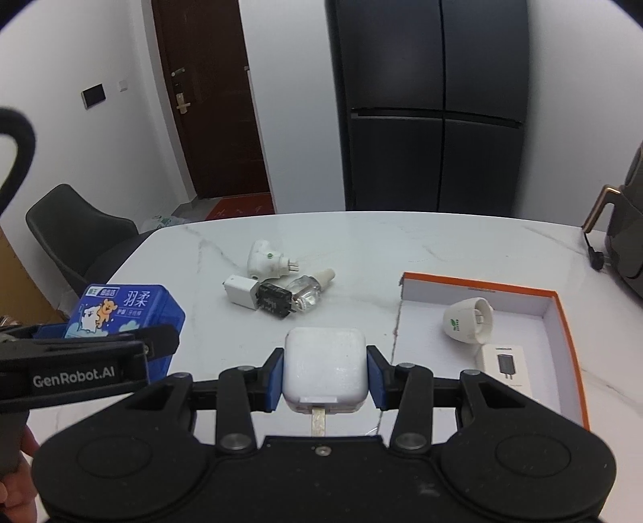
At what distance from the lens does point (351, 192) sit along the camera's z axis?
1.408m

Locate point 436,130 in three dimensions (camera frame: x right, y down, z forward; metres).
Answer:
(0.481, -0.649, 1.105)

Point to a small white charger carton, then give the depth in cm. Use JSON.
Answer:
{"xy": [504, 368], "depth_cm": 28.0}

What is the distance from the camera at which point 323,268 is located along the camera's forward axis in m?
0.489

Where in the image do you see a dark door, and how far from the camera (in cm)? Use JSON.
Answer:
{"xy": [209, 100], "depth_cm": 184.9}

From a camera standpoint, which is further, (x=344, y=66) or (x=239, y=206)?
(x=239, y=206)

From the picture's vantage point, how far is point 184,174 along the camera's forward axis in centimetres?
221.2

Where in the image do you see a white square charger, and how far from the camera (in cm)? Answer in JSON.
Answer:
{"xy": [324, 368], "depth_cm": 11.9}

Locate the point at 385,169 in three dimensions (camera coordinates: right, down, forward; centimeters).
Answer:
(27.5, -50.8, 126.2)

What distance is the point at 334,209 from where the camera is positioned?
1420 millimetres

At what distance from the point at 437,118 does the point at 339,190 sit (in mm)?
560

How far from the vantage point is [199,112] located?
192.0 centimetres

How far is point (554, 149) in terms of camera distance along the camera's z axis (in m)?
0.875

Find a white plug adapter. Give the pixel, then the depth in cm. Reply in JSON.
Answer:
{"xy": [265, 259], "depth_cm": 45.0}

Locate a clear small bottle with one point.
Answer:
(309, 291)

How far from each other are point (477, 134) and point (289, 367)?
1.353m

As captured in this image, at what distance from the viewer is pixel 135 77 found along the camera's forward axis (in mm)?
1495

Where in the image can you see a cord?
(596, 259)

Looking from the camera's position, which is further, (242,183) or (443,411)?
(242,183)

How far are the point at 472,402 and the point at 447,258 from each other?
44.6 cm

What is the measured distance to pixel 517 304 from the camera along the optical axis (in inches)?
14.03

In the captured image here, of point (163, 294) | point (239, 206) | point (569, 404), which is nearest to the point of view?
point (163, 294)

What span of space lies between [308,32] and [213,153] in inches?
60.09
